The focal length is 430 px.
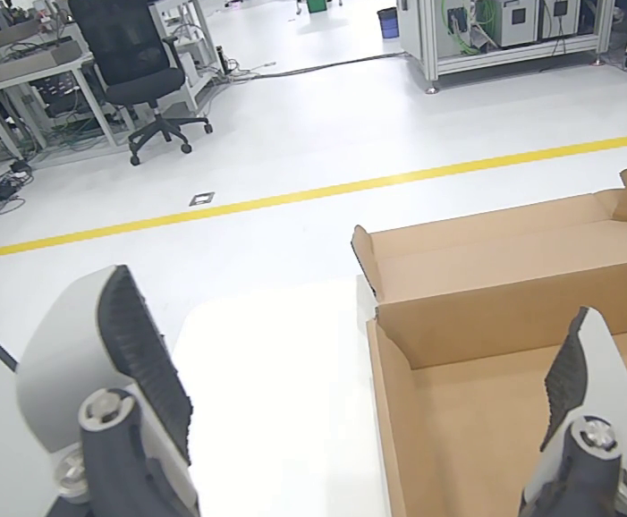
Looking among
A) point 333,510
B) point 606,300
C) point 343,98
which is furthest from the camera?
point 343,98

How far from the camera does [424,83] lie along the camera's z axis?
3061 millimetres

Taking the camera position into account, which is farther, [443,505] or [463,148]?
[463,148]

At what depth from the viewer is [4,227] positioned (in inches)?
104.10

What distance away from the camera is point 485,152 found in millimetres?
2138

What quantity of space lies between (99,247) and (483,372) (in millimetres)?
2200

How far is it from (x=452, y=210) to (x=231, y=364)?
1564 mm

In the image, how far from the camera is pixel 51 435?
0.085 m

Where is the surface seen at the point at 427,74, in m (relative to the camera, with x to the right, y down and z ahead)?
(0.766, -1.230, 2.871)

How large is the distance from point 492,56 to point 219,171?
6.321ft

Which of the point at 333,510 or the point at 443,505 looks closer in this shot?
the point at 443,505

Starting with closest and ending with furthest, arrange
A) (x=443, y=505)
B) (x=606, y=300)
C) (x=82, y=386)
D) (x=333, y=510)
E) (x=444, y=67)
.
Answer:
(x=82, y=386) → (x=443, y=505) → (x=333, y=510) → (x=606, y=300) → (x=444, y=67)

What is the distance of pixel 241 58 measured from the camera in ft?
14.677

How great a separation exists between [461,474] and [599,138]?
7.564ft

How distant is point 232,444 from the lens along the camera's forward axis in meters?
0.354

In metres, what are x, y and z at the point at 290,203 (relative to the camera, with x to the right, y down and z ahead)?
(-0.111, -0.268, 2.142)

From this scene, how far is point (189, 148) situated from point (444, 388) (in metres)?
2.909

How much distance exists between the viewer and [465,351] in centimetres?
35.0

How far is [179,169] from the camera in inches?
109.31

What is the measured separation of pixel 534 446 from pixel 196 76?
12.761 ft

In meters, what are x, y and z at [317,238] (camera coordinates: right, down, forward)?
(0.017, -0.085, 1.856)

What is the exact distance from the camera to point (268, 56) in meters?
4.388

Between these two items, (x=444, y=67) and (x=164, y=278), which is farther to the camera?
(x=444, y=67)
